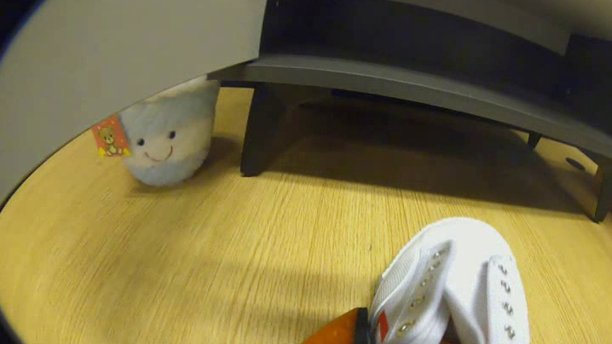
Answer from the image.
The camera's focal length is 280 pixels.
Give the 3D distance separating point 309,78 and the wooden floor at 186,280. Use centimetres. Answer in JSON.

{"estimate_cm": 20.3}

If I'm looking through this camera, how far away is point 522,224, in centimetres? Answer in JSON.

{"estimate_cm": 21.8}

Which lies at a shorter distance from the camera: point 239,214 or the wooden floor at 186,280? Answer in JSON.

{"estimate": "wooden floor at 186,280"}

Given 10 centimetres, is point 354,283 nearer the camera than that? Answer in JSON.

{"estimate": false}

